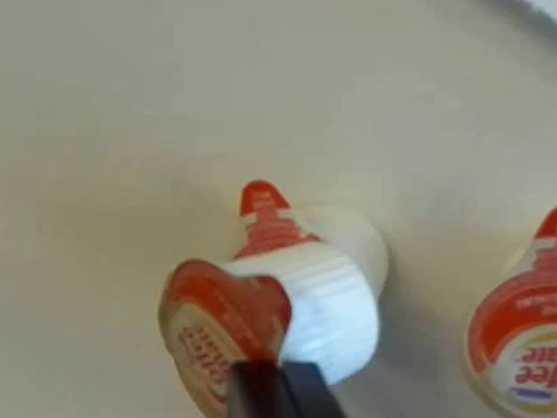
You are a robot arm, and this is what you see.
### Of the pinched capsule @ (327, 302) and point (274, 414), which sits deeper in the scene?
pinched capsule @ (327, 302)

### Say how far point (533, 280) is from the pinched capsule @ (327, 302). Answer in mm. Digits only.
38

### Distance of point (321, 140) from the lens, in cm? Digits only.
22.5

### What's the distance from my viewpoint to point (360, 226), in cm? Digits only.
22.7

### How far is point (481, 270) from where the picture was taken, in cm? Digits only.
22.6

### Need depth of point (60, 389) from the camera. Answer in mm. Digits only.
281

